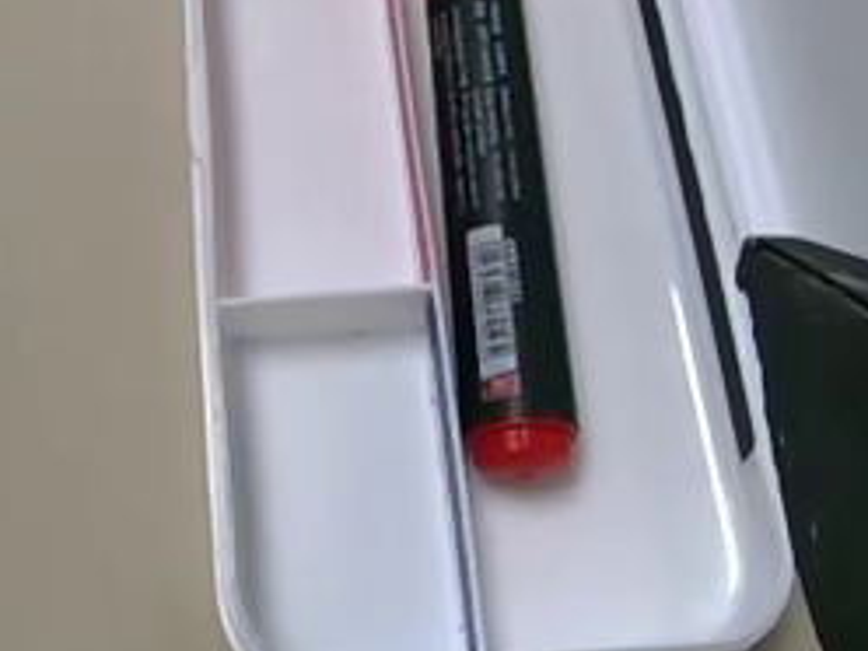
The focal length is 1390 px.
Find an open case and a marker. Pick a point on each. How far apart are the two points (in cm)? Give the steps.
Open case: pixel (684, 127), depth ≈ 24.5 cm
Marker: pixel (491, 197), depth ≈ 23.1 cm
Offset in the image plane ≈ 3.9 cm
Depth offset = 24.5 - 23.1 = 1.4 cm
Total distance = sqrt(offset in the image plane^2 + depth offset^2) = sqrt(3.9^2 + 1.4^2) = 4.1 cm
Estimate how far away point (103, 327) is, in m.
0.240
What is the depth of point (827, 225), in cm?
21.4
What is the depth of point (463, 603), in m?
0.213
